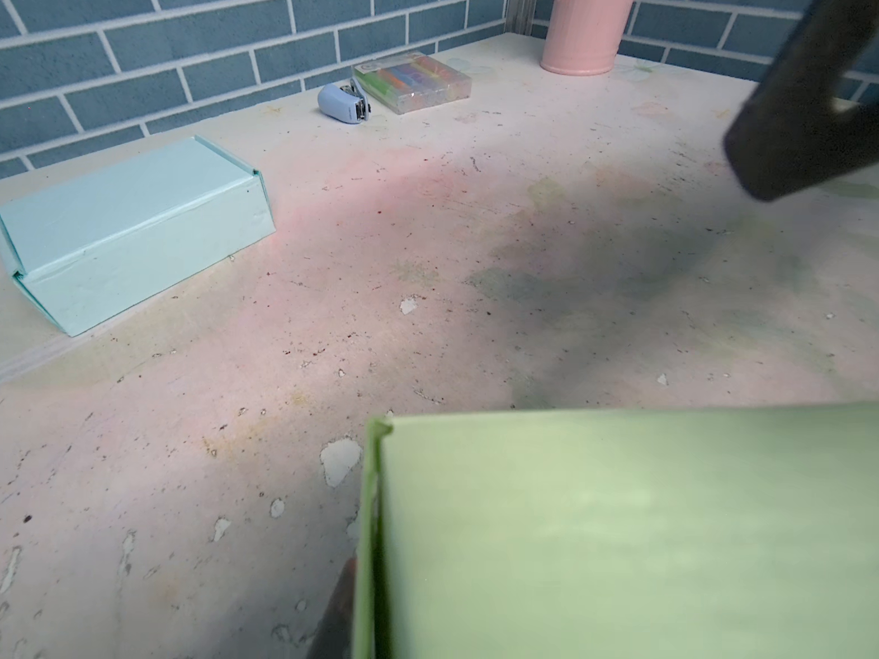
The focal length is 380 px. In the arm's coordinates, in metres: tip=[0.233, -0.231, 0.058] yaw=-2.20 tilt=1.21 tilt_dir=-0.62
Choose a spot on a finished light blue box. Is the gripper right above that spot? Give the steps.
Finished light blue box: pixel (99, 241)
Spot straight below the gripper: (386, 618)
Offset right in the picture: about -0.165 m
Offset up in the picture: about 0.172 m
Picture right, in the arm's axes = (cos(yaw), sin(yaw)) = (cos(-2.20), sin(-2.20)) = (-0.589, -0.808)
Picture up, in the arm's axes = (-sin(yaw), cos(yaw)) = (0.808, -0.589)
Move = offset right * picture right + offset up * picture up = -0.165 * (-0.589, -0.808) + 0.172 * (0.808, -0.589) = (0.236, 0.032) m
New position = tip + move = (0.233, -0.231) + (0.236, 0.032) = (0.469, -0.199) m
Length of the move = sqrt(0.236^2 + 0.032^2) = 0.238 m
Lined up (within 0.02 m)? 0.238 >= 0.02, so no
